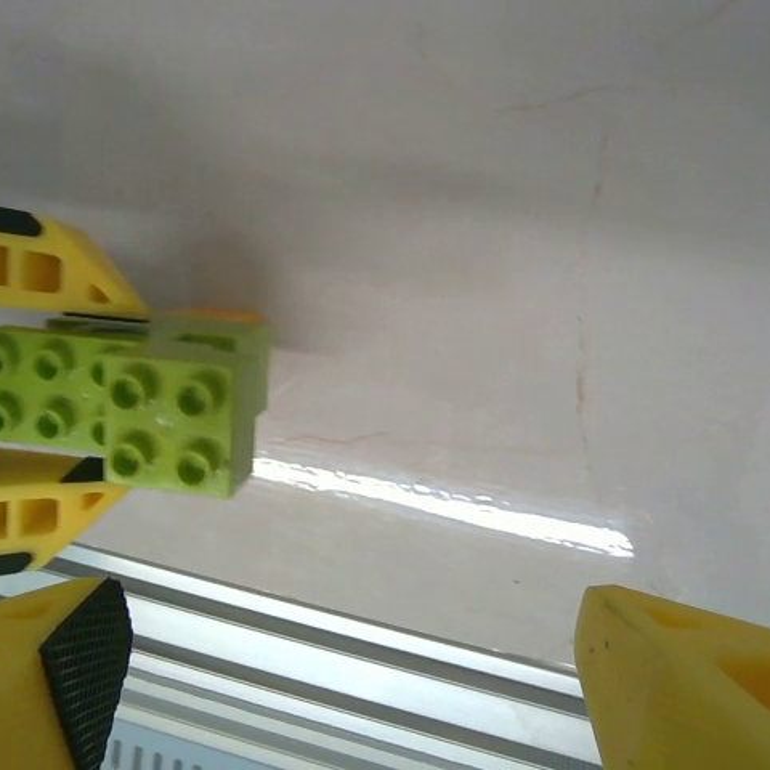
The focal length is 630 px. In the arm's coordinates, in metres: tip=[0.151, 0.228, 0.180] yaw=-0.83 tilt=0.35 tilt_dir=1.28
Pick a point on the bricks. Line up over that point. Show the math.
Bricks: pixel (180, 421)
Going straight down, the gripper lands at: (424, 399)
Offset right in the picture ≈ -0.049 m
Offset up in the picture ≈ 0.016 m (measured parallel to the ground, though from here the point appears below the landing spot)
Picture right, in the arm's axes = (cos(yaw), sin(yaw)) = (cos(-0.83), sin(-0.83)) = (0.675, -0.738)
Picture up, in the arm's axes = (-sin(yaw), cos(yaw)) = (0.738, 0.675)
Move = offset right * picture right + offset up * picture up = -0.049 * (0.675, -0.738) + 0.016 * (0.738, 0.675) = (-0.021, 0.047) m
Target = tip + move = (0.151, 0.228) + (-0.021, 0.047) = (0.130, 0.275) m
Distance to move = sqrt((-0.021)^2 + 0.047^2) = 0.051 m
Lined up to begin with (within 0.02 m)? 0.051 >= 0.02, so no
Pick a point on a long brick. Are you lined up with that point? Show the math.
Long brick: pixel (31, 377)
Going straight down, the gripper lands at: (424, 399)
Offset right in the picture ≈ -0.099 m
Offset up in the picture ≈ 0.022 m
Picture right, in the arm's axes = (cos(yaw), sin(yaw)) = (cos(-0.83), sin(-0.83)) = (0.675, -0.738)
Picture up, in the arm's axes = (-sin(yaw), cos(yaw)) = (0.738, 0.675)
Move = offset right * picture right + offset up * picture up = -0.099 * (0.675, -0.738) + 0.022 * (0.738, 0.675) = (-0.051, 0.088) m
Target = tip + move = (0.151, 0.228) + (-0.051, 0.088) = (0.100, 0.316) m
Distance to move = sqrt((-0.051)^2 + 0.088^2) = 0.102 m
Lined up (within 0.02 m)? 0.102 >= 0.02, so no
